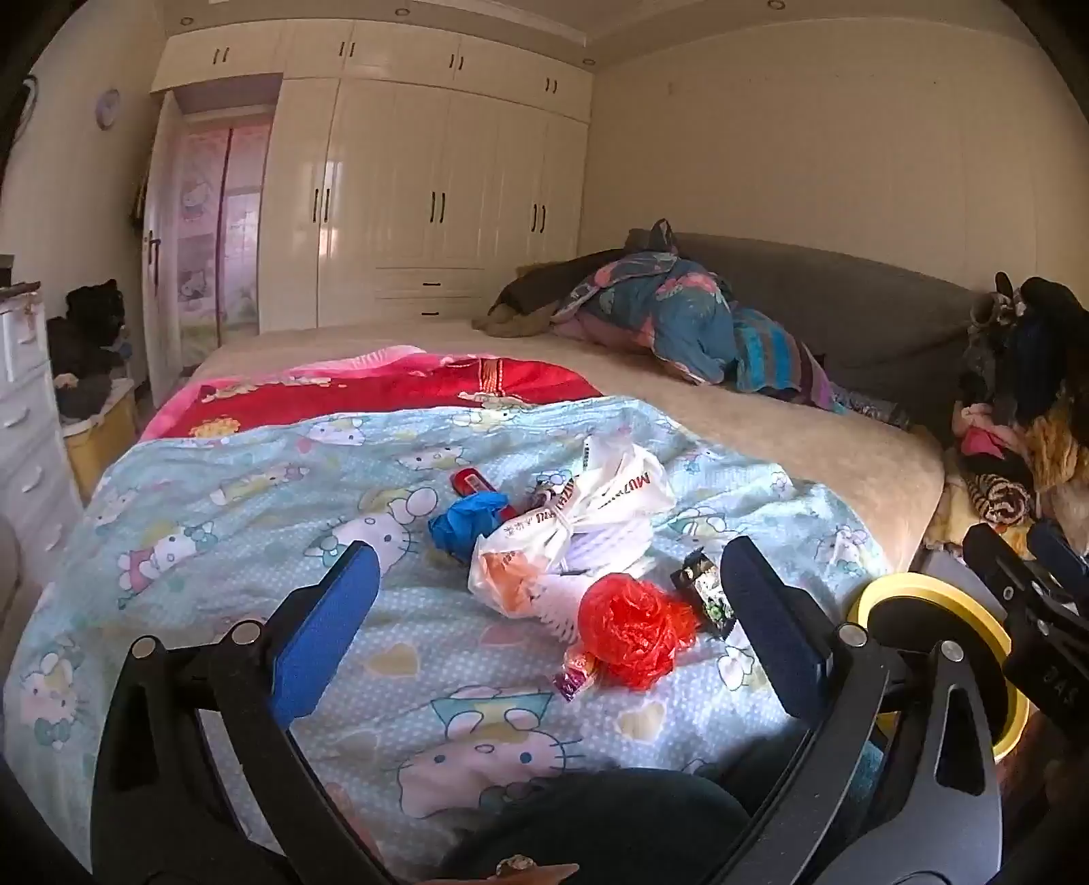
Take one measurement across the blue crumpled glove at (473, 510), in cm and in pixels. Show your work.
True span ≈ 6.6 cm
Edge pixels: (442, 550), (491, 489)
Span in pixels = √((491 - 442)² + (550 - 489)²) = 78 px
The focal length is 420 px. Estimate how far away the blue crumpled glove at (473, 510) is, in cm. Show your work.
Depth = focal length × true span / span in pixels = 420 × 6.6 / 78 = 35.5 cm
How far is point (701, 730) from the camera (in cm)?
21.2
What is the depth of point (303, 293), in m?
2.27
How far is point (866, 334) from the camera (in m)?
1.31
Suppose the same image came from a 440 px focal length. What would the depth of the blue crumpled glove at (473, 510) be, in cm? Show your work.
Depth = focal length × true span / span in pixels = 440 × 6.6 / 78 = 37.2 cm
